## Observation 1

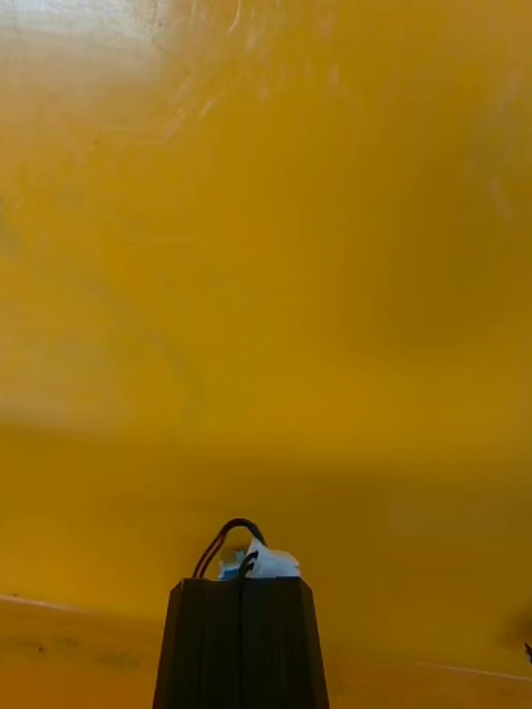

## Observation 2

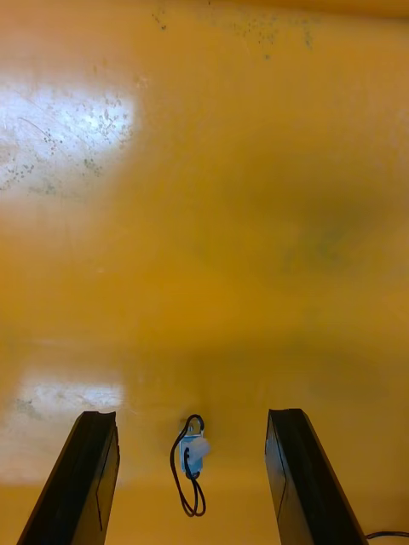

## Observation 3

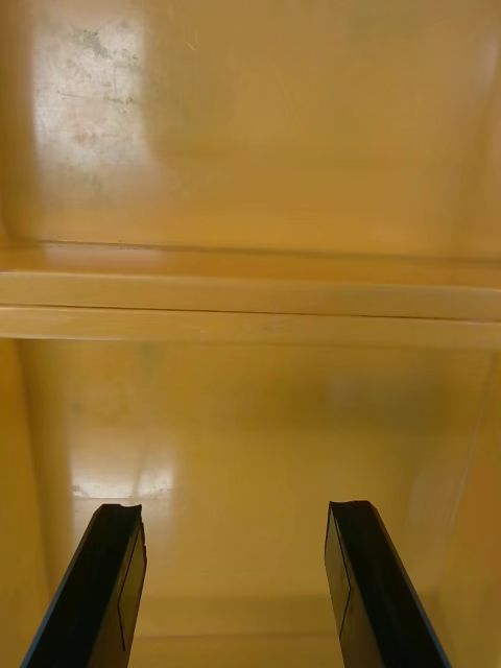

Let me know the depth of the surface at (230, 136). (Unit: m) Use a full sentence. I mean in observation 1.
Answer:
The surface at (230, 136) is at a depth of 0.115 m.
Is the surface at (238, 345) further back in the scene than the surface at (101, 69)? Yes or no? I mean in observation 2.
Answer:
Yes
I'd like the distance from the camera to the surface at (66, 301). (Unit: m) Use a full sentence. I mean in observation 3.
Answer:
The surface at (66, 301) appears at a camera distance of 0.176 m.
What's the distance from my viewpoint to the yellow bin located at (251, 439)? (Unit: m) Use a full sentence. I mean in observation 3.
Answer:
The yellow bin located at (251, 439) lies at roughly 0.274 m from the camera.
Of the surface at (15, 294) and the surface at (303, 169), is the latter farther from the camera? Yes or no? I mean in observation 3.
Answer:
Yes
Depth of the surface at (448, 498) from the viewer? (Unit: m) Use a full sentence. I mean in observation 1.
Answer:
Measured from the camera, the surface at (448, 498) is 0.149 m away.
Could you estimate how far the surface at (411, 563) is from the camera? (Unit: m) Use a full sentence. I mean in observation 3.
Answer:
Relative to the camera, the surface at (411, 563) sits at a depth of 0.312 m.
